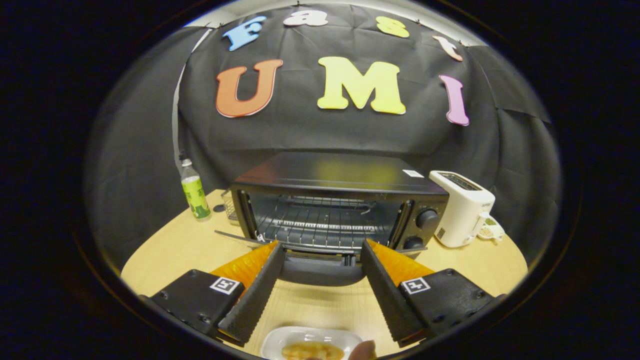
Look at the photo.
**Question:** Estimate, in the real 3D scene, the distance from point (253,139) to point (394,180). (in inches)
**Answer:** 21.1 inches

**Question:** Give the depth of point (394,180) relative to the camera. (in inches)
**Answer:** 9.2 inches

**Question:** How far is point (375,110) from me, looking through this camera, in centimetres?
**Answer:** 53.0 centimetres

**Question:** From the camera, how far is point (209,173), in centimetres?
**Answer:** 61.6 centimetres

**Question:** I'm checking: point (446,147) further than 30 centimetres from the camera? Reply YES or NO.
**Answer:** YES

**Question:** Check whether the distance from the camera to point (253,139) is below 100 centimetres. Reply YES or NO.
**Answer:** YES

